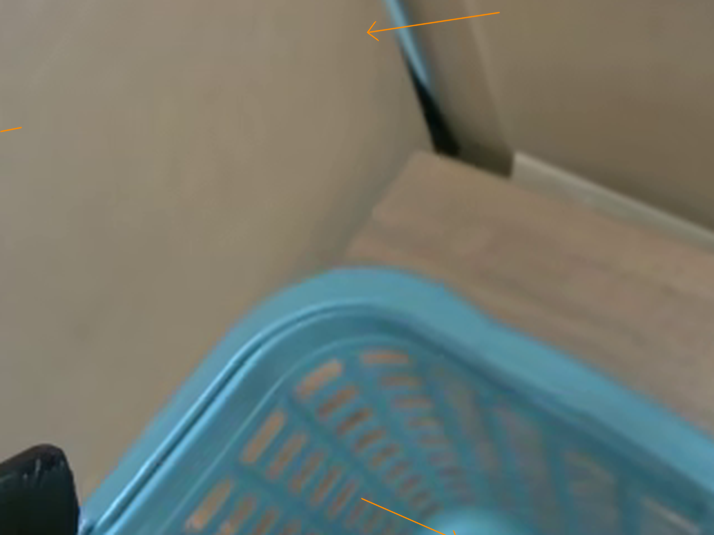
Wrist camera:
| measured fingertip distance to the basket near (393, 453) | 332mm |
